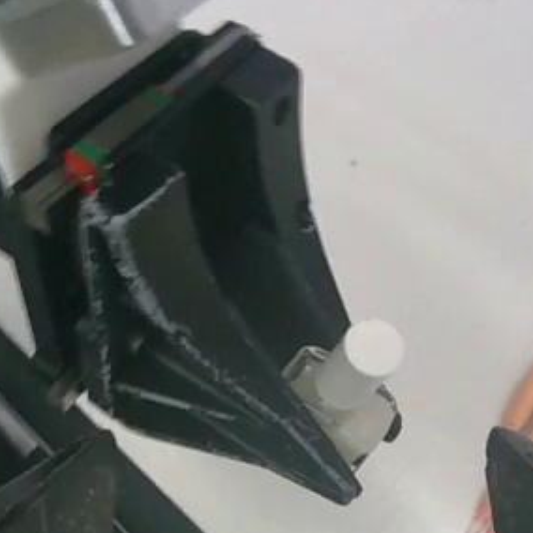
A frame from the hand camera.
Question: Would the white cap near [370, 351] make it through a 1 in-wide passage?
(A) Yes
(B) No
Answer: (A) Yes

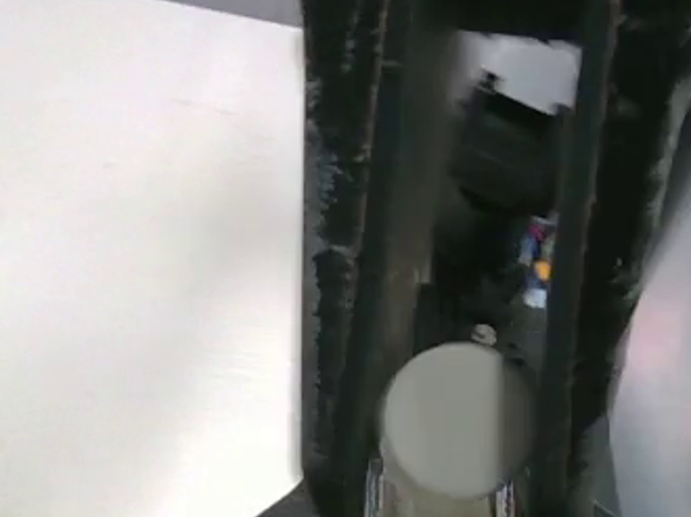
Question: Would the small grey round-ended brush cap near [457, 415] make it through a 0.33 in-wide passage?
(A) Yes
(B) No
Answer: (B) No

